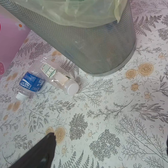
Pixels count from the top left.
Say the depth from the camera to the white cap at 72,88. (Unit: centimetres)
34.8
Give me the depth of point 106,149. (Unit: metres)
0.260
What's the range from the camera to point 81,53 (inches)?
10.0
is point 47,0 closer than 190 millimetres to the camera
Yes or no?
yes
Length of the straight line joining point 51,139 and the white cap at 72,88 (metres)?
0.250
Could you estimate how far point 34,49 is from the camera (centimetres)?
66.7
